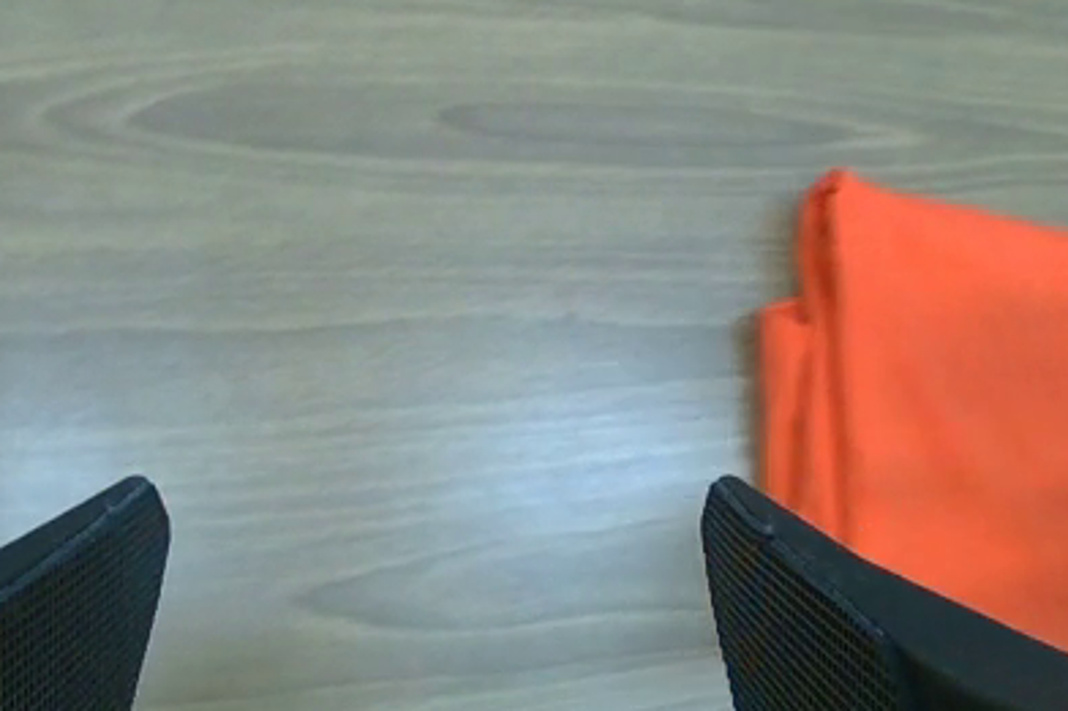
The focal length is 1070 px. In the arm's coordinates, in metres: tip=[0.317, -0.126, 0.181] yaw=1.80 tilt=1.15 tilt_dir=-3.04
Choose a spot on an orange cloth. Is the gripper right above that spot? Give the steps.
Orange cloth: pixel (995, 390)
Spot straight below the gripper: (294, 578)
Gap right in the image ≈ 0.236 m
Gap up in the image ≈ 0.067 m
Image right, in the arm's axes = (cos(yaw), sin(yaw)) = (cos(1.80), sin(1.80)) = (-0.227, 0.974)
Image up, in the arm's axes = (-sin(yaw), cos(yaw)) = (-0.974, -0.227)
Move = gap right × image right + gap up × image up = 0.236 × (-0.227, 0.974) + 0.067 × (-0.974, -0.227) = (-0.119, 0.215) m
New position = tip + move = (0.317, -0.126) + (-0.119, 0.215) = (0.198, 0.089) m
Length of the move = √((-0.119)² + 0.215²) = 0.246 m
Lined up (within 0.02 m)? 0.246 ≥ 0.02, so no
